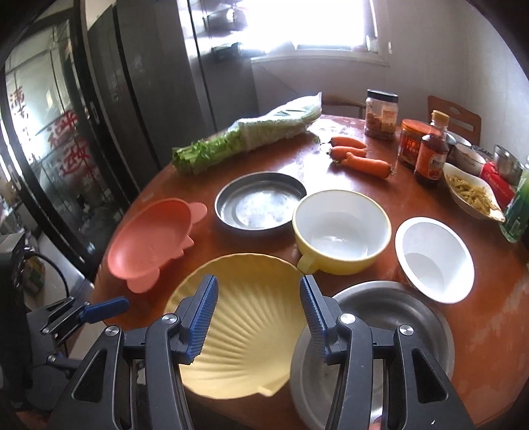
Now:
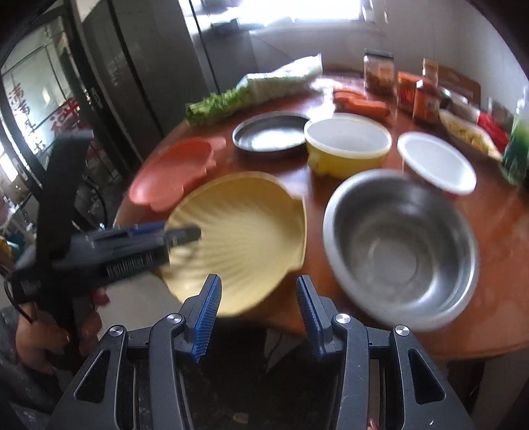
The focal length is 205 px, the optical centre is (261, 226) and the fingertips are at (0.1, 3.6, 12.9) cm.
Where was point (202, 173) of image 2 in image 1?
[179, 254]
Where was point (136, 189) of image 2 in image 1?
[115, 253]
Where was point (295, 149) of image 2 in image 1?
[281, 228]
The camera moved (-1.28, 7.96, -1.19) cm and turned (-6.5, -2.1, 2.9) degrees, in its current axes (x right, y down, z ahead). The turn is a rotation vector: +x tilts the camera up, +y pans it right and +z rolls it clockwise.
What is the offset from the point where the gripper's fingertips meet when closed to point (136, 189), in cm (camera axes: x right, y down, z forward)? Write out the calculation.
Same point in image 1: (115, 253)
Lens distortion: too large to triangulate
Estimated depth ~ 27.6 cm
Right of the camera ~ -19.7 cm
Down from the camera ~ -5.9 cm
Offset = (right, down, depth) - fingertips = (-19.7, -5.9, 27.6) - (0.1, 3.6, 12.9) = (-19.8, -9.5, 14.7) cm
Would the fingertips close on that exact spot? no
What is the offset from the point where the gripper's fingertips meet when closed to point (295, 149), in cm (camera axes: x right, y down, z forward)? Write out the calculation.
Same point in image 1: (281, 228)
Lens distortion: too large to triangulate
Estimated depth ~ 26.8 cm
Right of the camera ~ 4.8 cm
Down from the camera ~ -10.7 cm
Offset = (right, down, depth) - fingertips = (4.8, -10.7, 26.8) - (0.1, 3.6, 12.9) = (4.7, -14.3, 13.9) cm
Would the fingertips close on that exact spot? no
